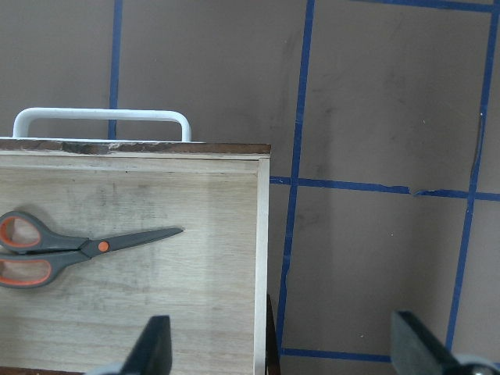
Operator: How far must I translate sideways so my jaws align with the handle at (28, 115)? No need to be exact.
Robot: Left 9 inches.
Operator: How far ahead of your fingertips is the handle at (28, 115), counting only the way the gripper faces? No need to be exact.
Robot: 8 inches.
Operator: How big is the sideways gap from the hand to the scissors at (44, 251), and which way? No need to be exact.
Robot: Left 9 inches.
Operator: How far away along the pointing direction is the scissors at (44, 251) from the gripper fingertips? No need to be exact.
Robot: 8 inches.
